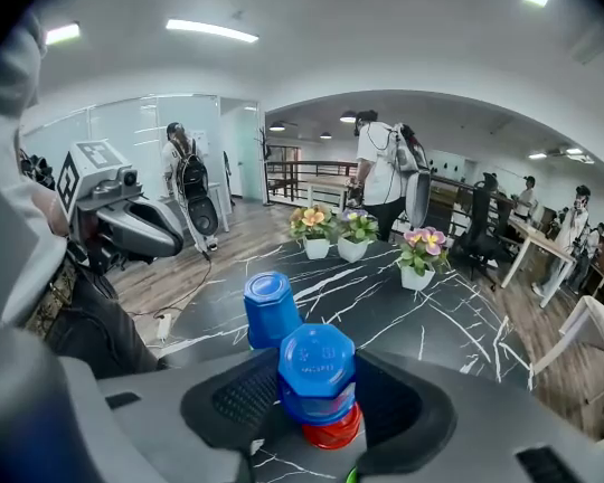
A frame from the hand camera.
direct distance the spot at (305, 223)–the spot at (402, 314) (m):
0.312
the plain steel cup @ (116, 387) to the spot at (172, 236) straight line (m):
Not in this picture.
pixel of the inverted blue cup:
(315, 363)
